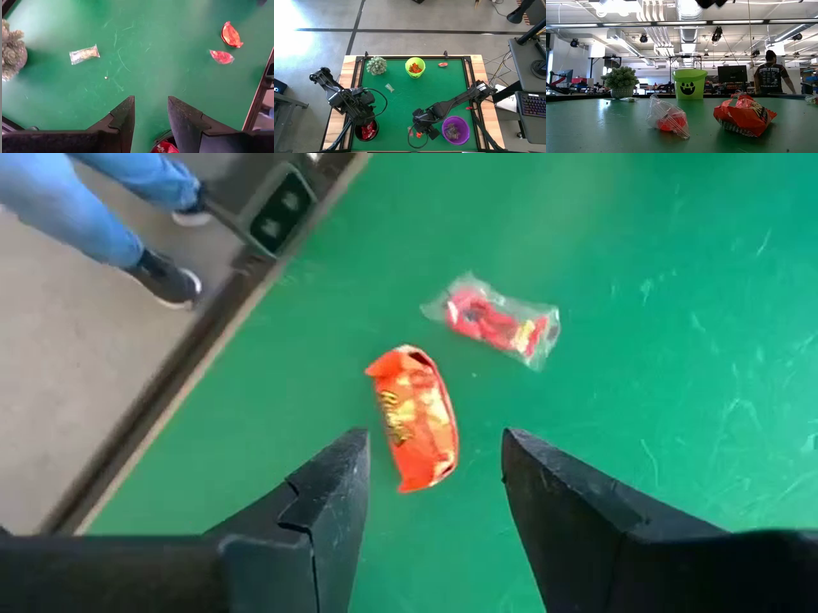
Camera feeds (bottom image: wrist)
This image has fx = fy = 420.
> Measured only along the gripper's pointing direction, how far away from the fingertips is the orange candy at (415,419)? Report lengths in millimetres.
roughly 109 millimetres
